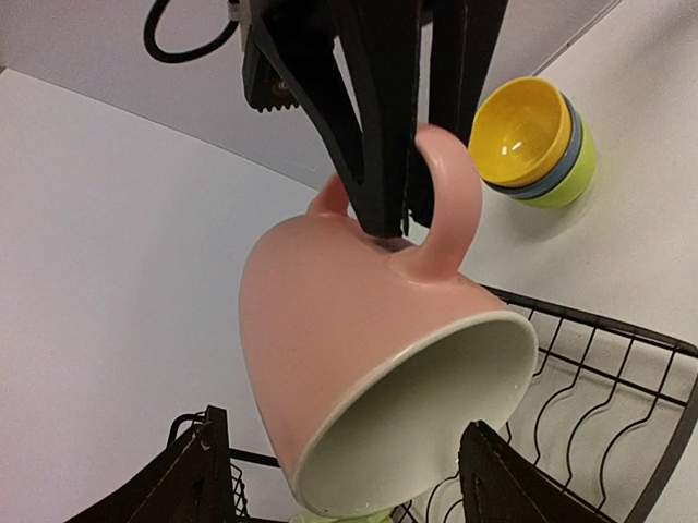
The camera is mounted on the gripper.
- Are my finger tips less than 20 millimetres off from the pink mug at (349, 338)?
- Nope
